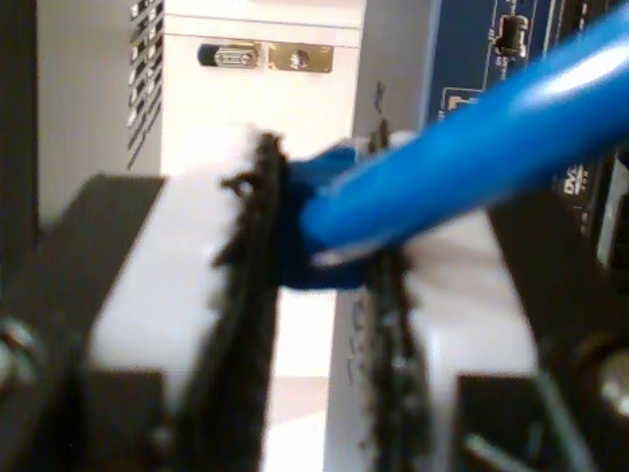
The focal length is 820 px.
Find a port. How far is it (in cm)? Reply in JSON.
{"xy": [511, 45], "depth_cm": 32.0}
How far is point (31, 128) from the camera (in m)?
0.333
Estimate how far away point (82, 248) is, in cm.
7.7
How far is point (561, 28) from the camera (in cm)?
31.4
